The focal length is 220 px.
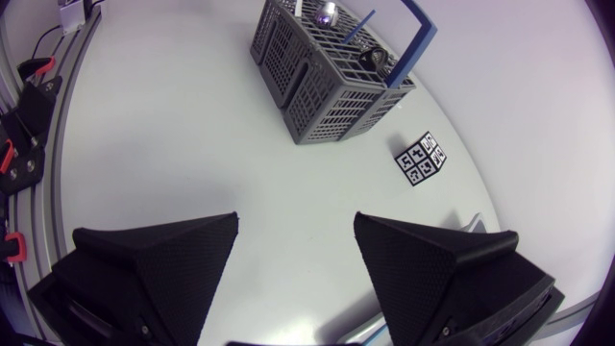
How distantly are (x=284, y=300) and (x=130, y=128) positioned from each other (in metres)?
0.260

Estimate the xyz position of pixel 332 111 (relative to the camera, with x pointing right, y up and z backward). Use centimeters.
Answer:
(3.6, 5.4, -23.1)

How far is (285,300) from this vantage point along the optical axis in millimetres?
186

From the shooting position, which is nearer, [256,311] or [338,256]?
[256,311]

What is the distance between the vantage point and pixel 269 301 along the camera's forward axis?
181 millimetres

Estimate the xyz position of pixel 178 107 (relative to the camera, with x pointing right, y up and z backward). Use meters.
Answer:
(-0.153, 0.070, -0.242)

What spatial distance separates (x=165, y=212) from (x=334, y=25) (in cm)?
29.7

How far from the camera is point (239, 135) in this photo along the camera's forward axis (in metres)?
0.257

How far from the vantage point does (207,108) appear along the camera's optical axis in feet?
0.848

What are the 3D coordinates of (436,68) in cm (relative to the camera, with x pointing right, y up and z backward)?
(44.9, 30.4, -56.1)

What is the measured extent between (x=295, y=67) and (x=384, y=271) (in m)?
0.239

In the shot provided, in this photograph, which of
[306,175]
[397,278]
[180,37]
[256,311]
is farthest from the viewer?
[180,37]

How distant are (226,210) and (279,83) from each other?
7.26 inches

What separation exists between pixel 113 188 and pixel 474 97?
0.825 metres

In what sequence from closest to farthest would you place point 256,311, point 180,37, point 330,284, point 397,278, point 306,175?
point 397,278 < point 256,311 < point 330,284 < point 306,175 < point 180,37

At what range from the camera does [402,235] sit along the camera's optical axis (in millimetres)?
64

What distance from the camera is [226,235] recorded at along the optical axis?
0.092 meters

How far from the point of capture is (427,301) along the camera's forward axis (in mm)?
47

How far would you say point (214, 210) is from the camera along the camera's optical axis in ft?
0.673

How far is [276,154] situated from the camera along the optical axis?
0.265 metres

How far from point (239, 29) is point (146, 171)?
336 mm

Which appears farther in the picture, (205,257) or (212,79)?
(212,79)

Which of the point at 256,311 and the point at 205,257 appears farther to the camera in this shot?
the point at 256,311
